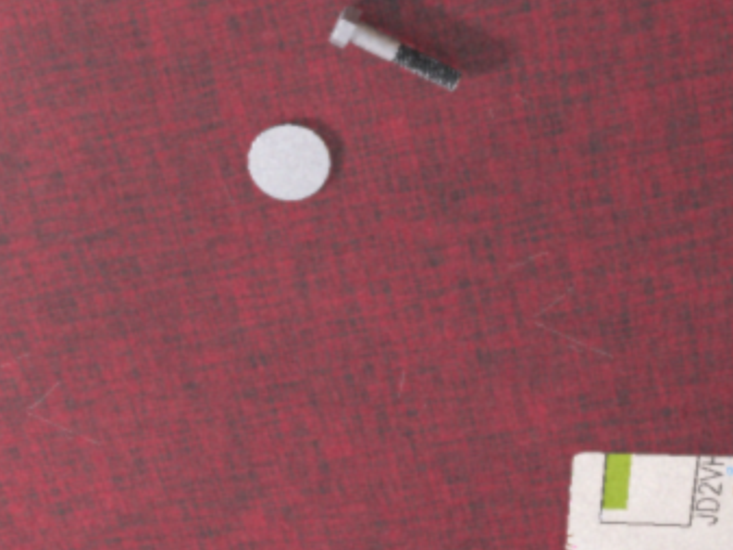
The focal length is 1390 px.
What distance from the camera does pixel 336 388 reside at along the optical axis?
16.31 inches

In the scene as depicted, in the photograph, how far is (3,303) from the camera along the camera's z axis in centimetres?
40.6

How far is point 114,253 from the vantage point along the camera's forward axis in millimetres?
397

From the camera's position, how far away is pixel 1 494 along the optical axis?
0.438 meters

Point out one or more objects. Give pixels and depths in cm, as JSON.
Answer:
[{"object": "bolt", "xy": [392, 48], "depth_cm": 36.0}, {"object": "coin", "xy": [290, 161], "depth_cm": 38.1}]

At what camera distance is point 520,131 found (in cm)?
37.7

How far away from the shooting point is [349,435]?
42.2cm

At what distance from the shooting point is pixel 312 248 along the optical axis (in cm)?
39.4

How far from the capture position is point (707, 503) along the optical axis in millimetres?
425
